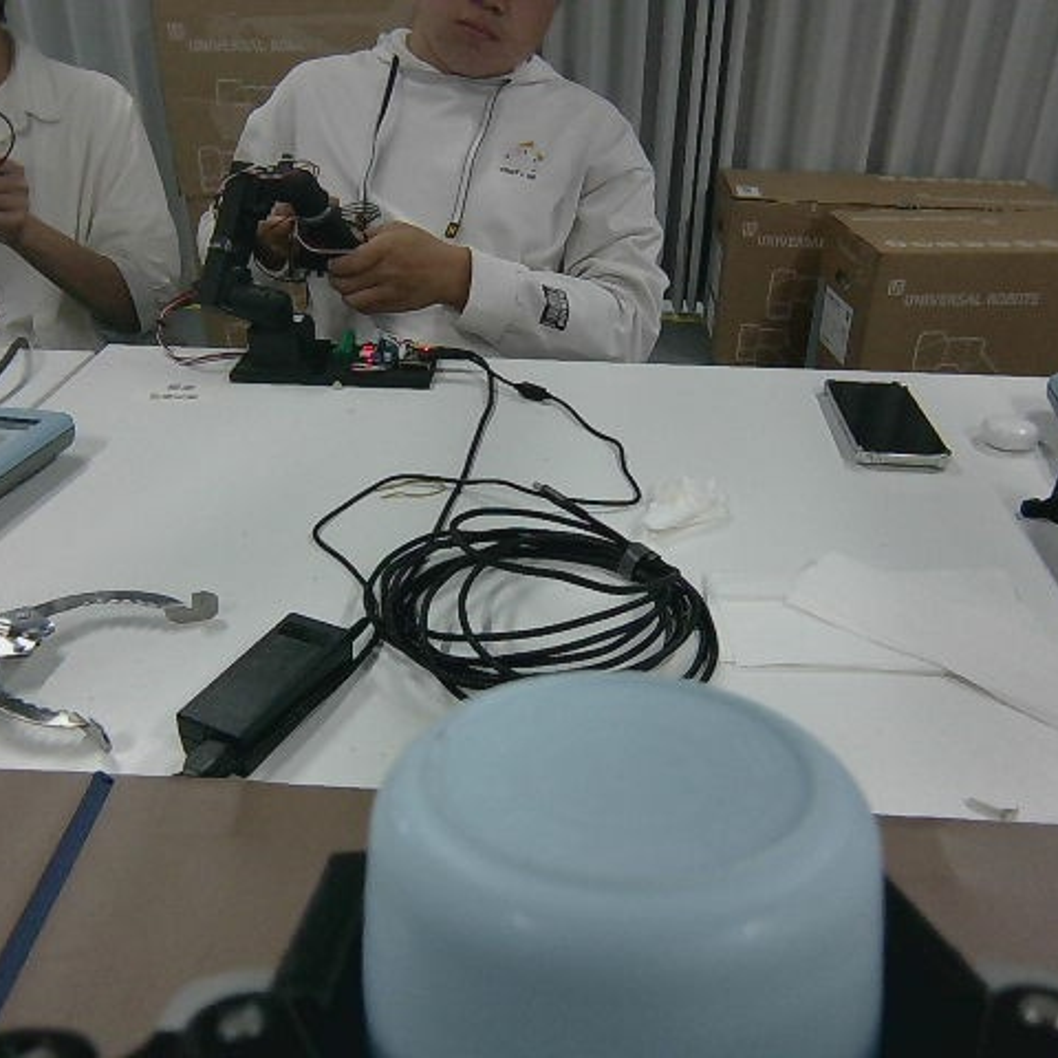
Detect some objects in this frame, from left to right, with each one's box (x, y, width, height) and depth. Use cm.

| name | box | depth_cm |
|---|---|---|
| black power adapter | [176, 613, 181, 165] | 56.4 |
| crumpled white tissue | [641, 476, 89, 57] | 80.6 |
| smartphone | [824, 379, 128, 90] | 92.4 |
| small white round object | [981, 414, 59, 38] | 90.8 |

